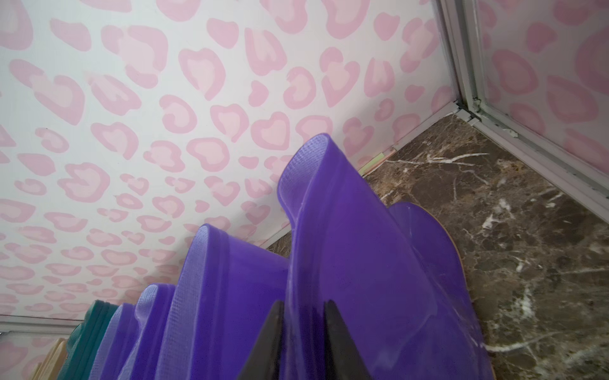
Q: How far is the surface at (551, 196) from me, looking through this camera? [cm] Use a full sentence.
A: In this image, the depth of the surface at (551, 196) is roughly 25 centimetres.
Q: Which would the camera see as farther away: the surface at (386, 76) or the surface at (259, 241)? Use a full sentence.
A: Measured from the camera, the farther of the surface at (386, 76) and the surface at (259, 241) is the surface at (259, 241).
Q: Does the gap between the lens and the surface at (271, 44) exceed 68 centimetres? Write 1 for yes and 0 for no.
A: 0
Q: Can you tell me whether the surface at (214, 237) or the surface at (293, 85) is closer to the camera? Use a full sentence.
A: For the surface at (214, 237) versus the surface at (293, 85), closer to the camera is the surface at (214, 237).
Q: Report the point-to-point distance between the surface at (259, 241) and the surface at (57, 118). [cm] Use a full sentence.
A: The distance of the surface at (259, 241) from the surface at (57, 118) is about 43 centimetres.
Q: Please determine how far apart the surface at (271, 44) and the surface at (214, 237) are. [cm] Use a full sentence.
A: The Euclidean distance from the surface at (271, 44) to the surface at (214, 237) measures 26 centimetres.
